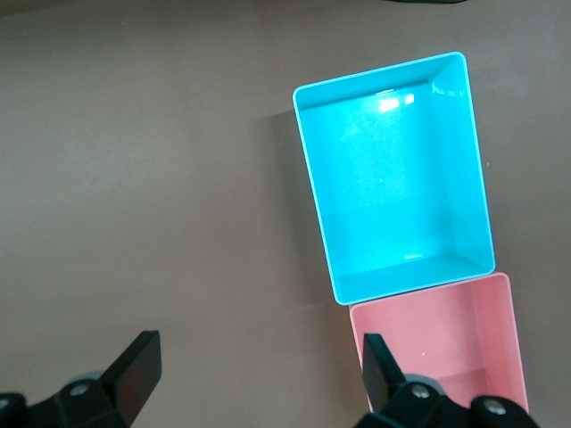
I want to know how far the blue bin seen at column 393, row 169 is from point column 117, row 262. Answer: Just about 50.8 cm.
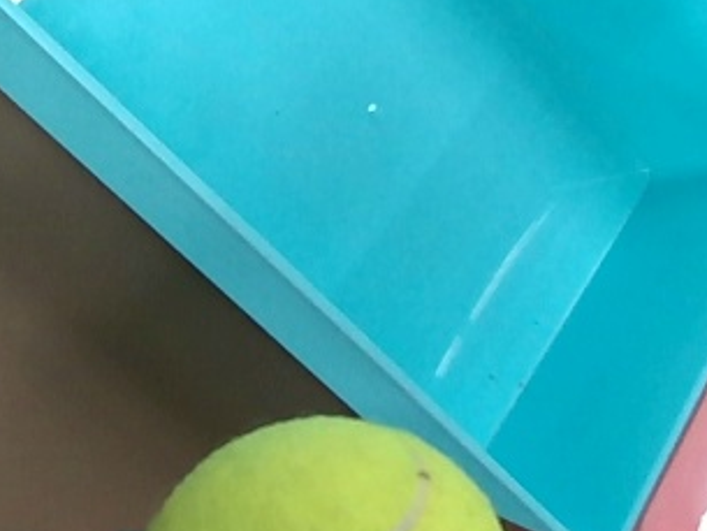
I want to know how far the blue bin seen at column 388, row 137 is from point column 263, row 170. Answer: Just about 6.7 cm.
